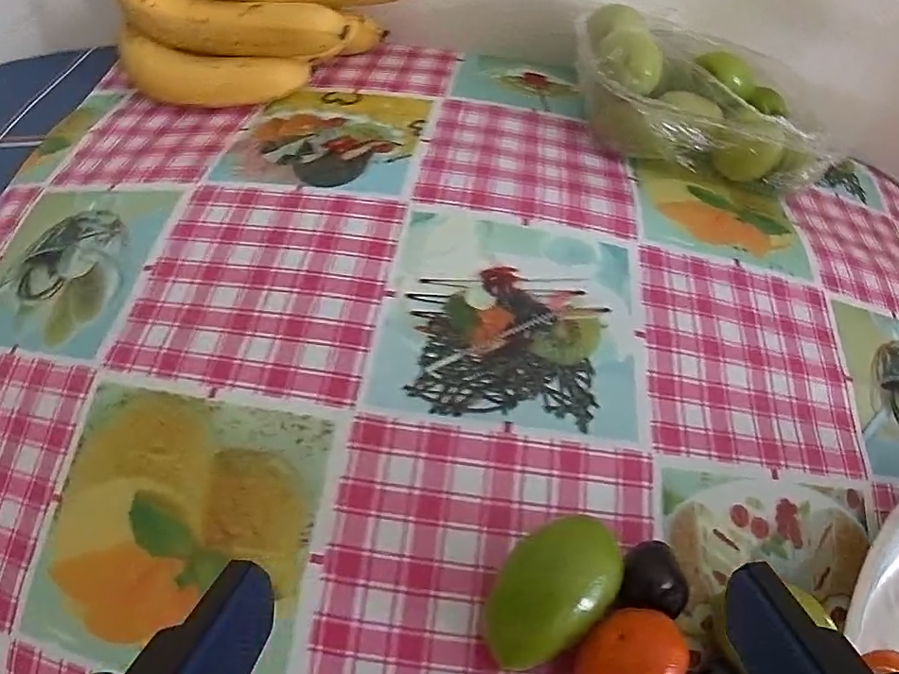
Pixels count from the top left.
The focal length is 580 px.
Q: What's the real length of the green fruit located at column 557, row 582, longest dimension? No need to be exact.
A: Approximately 0.06 m
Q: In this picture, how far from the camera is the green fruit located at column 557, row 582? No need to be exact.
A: Approximately 0.18 m
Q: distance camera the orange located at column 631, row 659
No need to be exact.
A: Approximately 0.17 m
